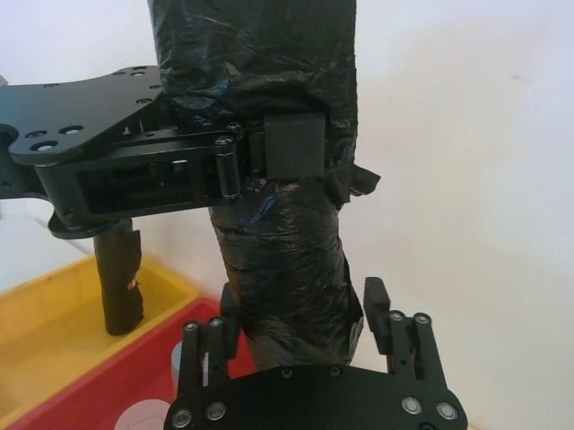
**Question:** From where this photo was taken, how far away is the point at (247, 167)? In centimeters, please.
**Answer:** about 10.8 centimeters

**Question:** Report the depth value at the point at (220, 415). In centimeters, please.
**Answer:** about 9.9 centimeters

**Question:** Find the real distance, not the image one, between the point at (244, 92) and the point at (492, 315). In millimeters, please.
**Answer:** about 314 millimeters

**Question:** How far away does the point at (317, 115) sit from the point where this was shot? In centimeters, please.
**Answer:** about 10.2 centimeters

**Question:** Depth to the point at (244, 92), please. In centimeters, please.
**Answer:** about 9.7 centimeters

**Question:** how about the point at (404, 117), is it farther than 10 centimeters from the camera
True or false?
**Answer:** true

